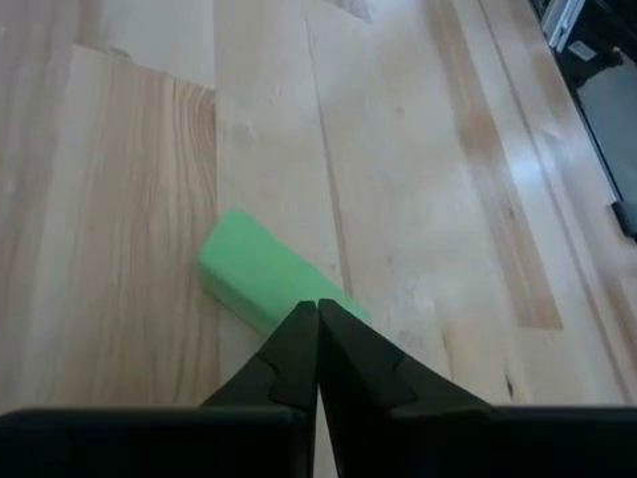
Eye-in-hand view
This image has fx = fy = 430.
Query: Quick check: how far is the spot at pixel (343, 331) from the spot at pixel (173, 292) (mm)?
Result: Approx. 64 millimetres
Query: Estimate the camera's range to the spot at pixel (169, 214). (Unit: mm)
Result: Approx. 136 millimetres
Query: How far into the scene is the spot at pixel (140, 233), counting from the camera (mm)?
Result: Approx. 129 millimetres
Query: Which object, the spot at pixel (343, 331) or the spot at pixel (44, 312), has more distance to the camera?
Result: The spot at pixel (44, 312)
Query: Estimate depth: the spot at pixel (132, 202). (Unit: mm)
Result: Approx. 131 millimetres
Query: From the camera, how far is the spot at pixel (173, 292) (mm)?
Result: Approx. 128 millimetres
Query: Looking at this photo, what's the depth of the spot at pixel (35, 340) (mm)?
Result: Approx. 103 millimetres
